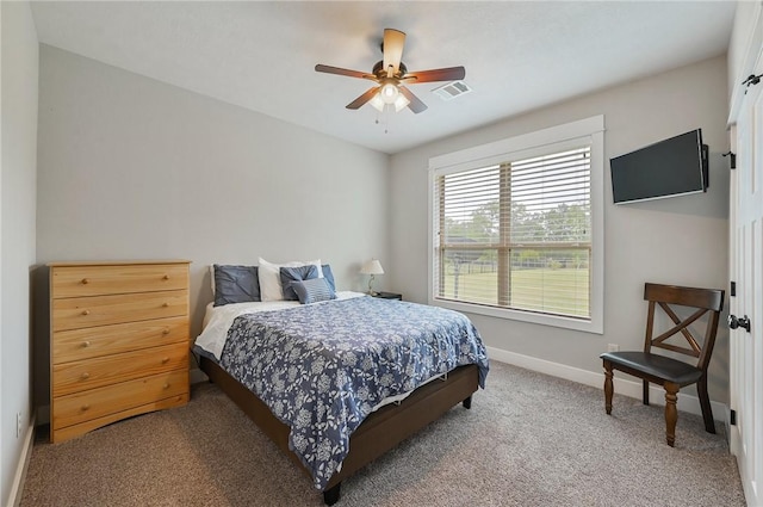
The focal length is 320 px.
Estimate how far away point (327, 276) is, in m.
3.725
